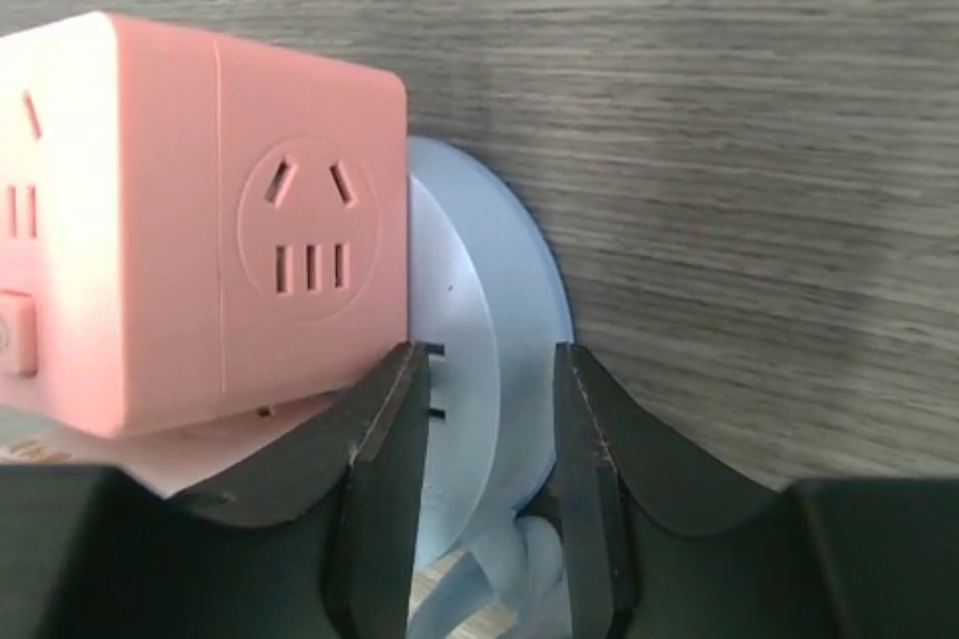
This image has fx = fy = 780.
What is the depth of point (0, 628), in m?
0.030
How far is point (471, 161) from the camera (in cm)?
16.8
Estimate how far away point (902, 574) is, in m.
0.032
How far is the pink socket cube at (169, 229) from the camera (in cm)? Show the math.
Real size ≈ 5.6 cm
Endpoints: (169, 26), (169, 425)
Size in pixels = 425 - 26 = 399 px
Distance from the camera = focal length · real size / size in pixels = 780 · 5.6 / 399 = 10.9 cm
